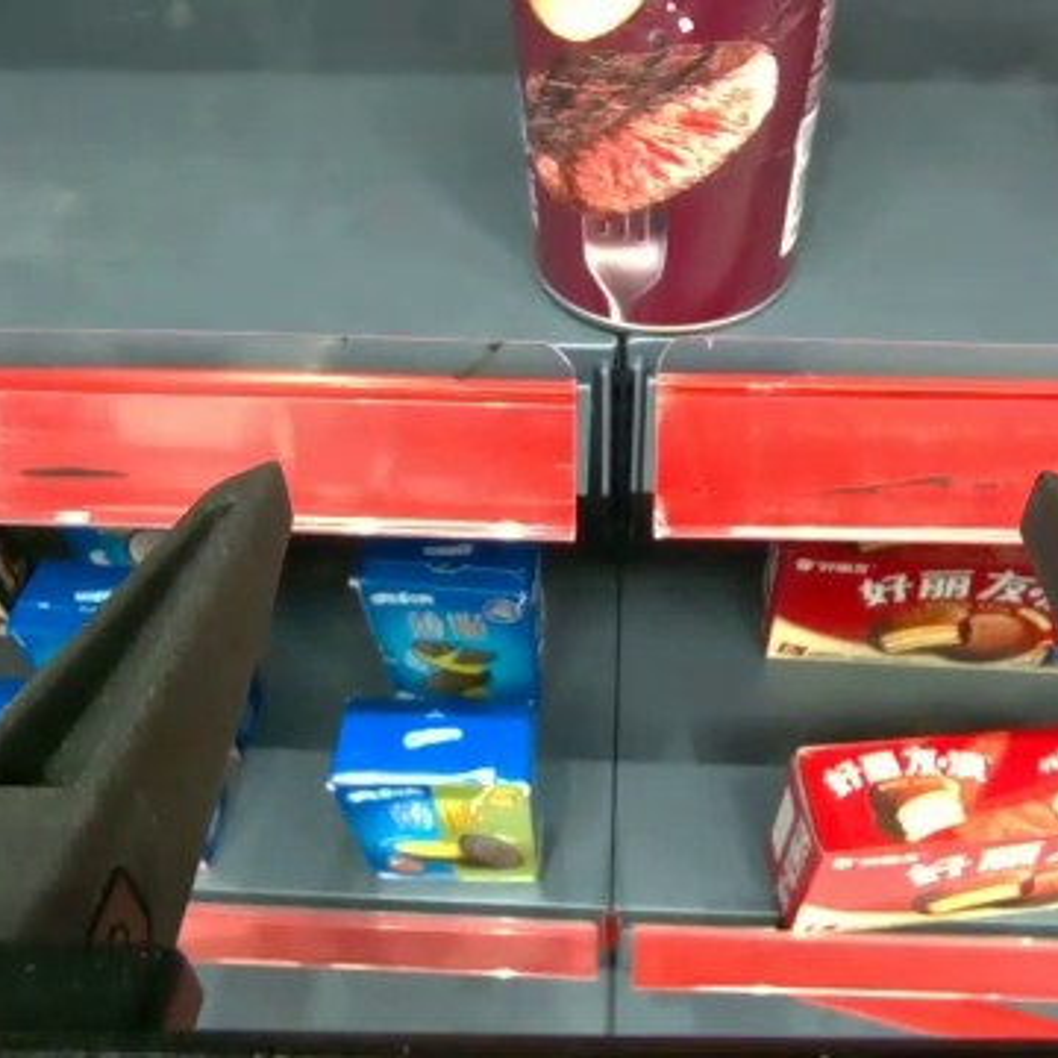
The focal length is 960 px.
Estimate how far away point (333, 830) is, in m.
0.57
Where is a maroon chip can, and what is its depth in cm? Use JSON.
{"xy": [668, 83], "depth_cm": 18.6}
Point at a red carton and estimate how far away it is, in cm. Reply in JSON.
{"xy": [941, 827], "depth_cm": 45.4}
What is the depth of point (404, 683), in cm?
59.7
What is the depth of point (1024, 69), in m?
0.31
